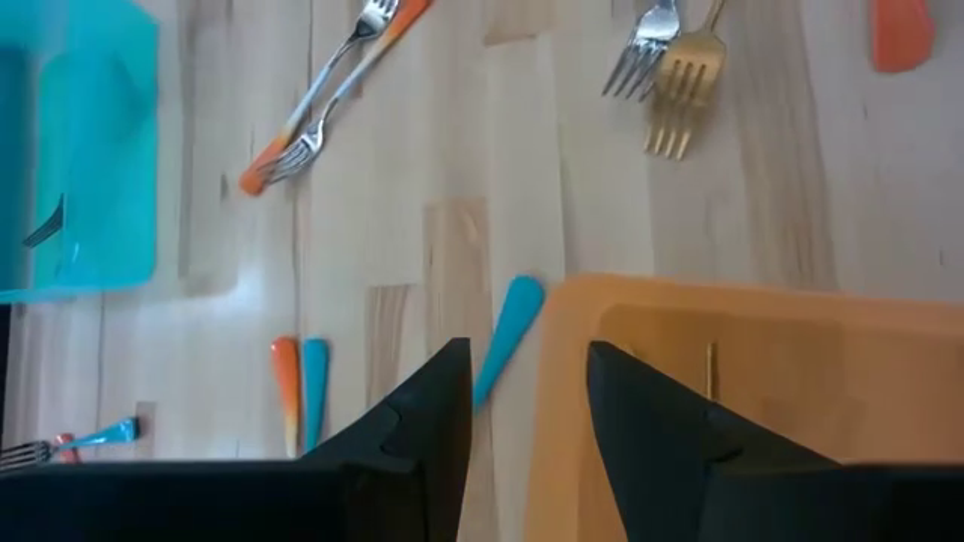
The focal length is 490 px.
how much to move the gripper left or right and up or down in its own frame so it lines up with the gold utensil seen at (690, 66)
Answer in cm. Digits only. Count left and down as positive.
(-8.7, -7.1)

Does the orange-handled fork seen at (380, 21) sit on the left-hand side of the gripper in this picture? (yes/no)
Yes

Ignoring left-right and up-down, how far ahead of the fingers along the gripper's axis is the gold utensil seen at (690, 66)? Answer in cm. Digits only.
15.6

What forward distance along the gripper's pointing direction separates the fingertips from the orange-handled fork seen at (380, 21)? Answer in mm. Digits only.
267

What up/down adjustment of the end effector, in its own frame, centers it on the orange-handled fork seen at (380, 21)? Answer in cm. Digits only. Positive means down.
-10.5

